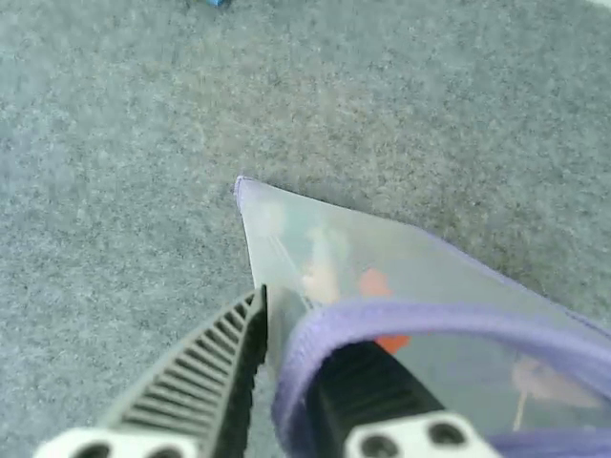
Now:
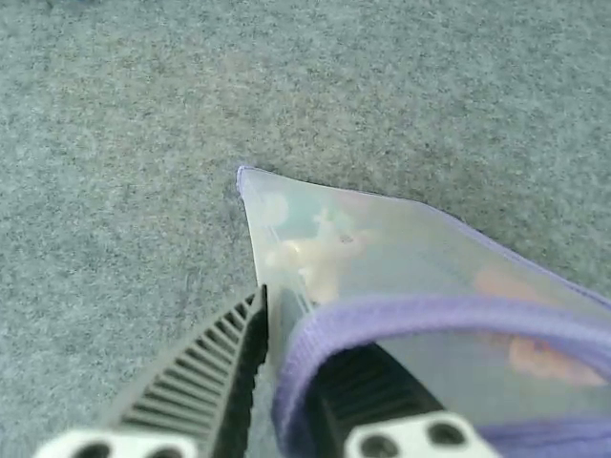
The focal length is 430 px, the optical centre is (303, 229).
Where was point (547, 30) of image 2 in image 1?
out of view
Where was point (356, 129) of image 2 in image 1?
[450, 173]
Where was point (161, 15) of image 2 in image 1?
[286, 34]
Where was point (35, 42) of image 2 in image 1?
[168, 36]
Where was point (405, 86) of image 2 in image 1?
[505, 142]
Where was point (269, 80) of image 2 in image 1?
[375, 112]
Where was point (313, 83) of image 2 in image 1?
[416, 122]
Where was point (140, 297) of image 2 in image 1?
[220, 290]
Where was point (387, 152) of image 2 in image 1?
[477, 201]
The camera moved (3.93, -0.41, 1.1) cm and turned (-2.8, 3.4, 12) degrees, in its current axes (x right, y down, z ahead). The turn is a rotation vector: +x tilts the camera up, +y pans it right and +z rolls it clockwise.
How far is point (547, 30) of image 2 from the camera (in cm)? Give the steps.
Match in image 1: out of view, so can't triangulate
Depth ≈ 34.4 cm
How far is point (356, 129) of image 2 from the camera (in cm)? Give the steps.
Match in image 1: (450, 173)
Lens distortion: small
With the camera's turn undone = (450, 173) rotated by (2.8, -3.4, -12) degrees = (407, 126)
Parallax in x = 407 - 356 = 51 px
Pixels from centre = 407 - 303 = 104 px
Depth = (focal length × move right - pixels from centre × move ahead) / parallax = (430 × 3.93 - 104 × 1.1) / 51 = (1689.9 - 114.4) / 51 = 1575.5 / 51 = 30.9 cm
